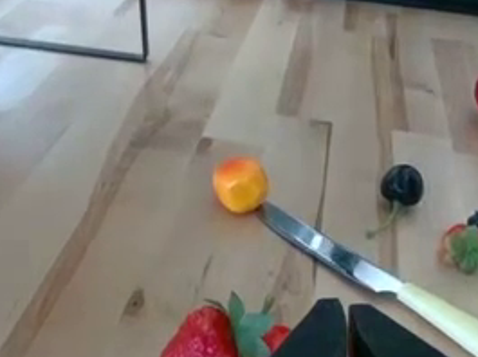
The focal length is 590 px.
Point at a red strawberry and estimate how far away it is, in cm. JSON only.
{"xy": [199, 356], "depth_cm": 23.5}
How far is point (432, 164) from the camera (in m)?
0.398
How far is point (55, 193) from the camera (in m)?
0.335
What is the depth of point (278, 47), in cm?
52.8
